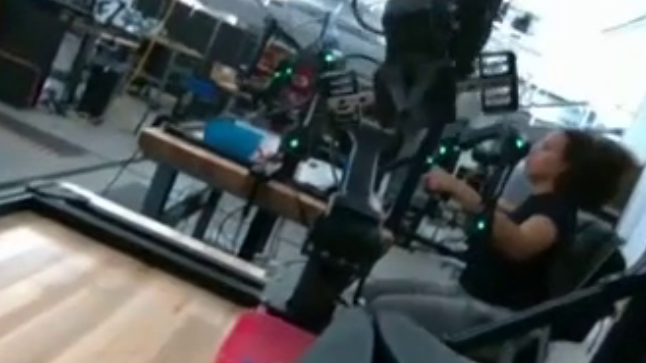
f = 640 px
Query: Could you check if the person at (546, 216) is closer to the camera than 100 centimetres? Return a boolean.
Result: false
